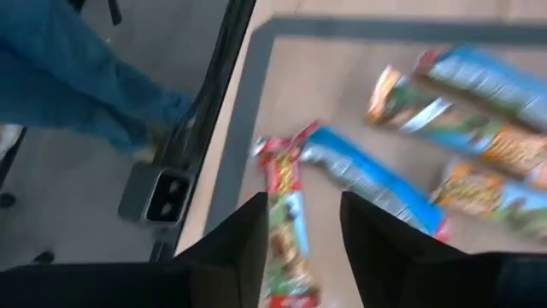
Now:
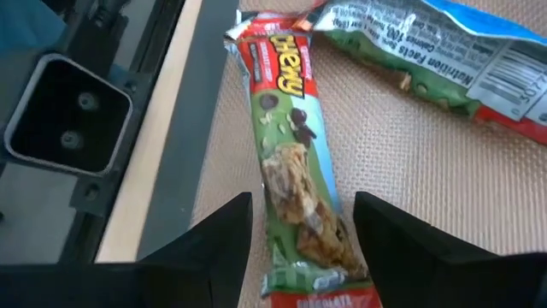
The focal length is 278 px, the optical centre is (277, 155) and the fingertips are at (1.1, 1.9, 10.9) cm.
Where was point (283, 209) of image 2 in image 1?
[279, 257]
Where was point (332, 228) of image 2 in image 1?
[303, 265]
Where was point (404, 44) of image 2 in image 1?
[344, 172]
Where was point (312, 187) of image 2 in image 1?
[294, 245]
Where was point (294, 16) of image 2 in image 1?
[289, 142]
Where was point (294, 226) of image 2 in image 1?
[283, 266]
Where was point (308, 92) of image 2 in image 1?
[295, 189]
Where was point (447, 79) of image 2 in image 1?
[365, 193]
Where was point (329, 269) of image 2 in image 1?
[298, 283]
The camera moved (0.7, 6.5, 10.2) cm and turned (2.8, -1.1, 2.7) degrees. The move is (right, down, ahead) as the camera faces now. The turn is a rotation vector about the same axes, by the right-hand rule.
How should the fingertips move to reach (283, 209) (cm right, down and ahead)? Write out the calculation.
In image 1: (279, 257)
Lens distortion: small
With the camera's turn undone = (279, 257) rotated by (-2.8, 1.1, -2.7) degrees = (290, 272)
Disparity in y = 272 − 209 = 63 px
Pixels from centre = 272 − 155 = 117 px
Depth = (focal length × move down − pixels from centre × move ahead) / disparity = (278 × 6.5 − 117 × 10.2) / 63 = (1807 − 1193.4) / 63 = 613.6 / 63 = 9.7 cm
Right of the camera = (x − centre x) × depth / focal length = (283 − 277) × 9.7 / 278 = 0.2 cm
Down from the camera = (y − centre y) × depth / focal length = (209 − 155) × 9.7 / 278 = 1.9 cm
Offset = (right, down, depth) − fingertips = (0.2, 1.9, 9.7) − (1.1, 1.9, 10.9) = (-0.9, 0.0, -1.2) cm
Between the fingers? yes
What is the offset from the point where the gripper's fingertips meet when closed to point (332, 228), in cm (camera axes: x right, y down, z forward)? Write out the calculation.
In image 1: (303, 265)
Lens distortion: small
With the camera's turn undone = (303, 265) rotated by (-2.8, 1.1, -2.7) degrees = (315, 280)
Disparity in y = 280 − 228 = 52 px
Pixels from centre = 280 − 155 = 125 px
Depth = (focal length × move down − pixels from centre × move ahead) / disparity = (278 × 6.5 − 125 × 10.2) / 52 = (1807 − 1275) / 52 = 532 / 52 = 10.2 cm
Right of the camera = (x − centre x) × depth / focal length = (332 − 277) × 10.2 / 278 = 2.0 cm
Down from the camera = (y − centre y) × depth / focal length = (228 − 155) × 10.2 / 278 = 2.7 cm
Offset = (right, down, depth) − fingertips = (2.0, 2.7, 10.2) − (1.1, 1.9, 10.9) = (0.9, 0.8, -0.7) cm
Between the fingers? yes
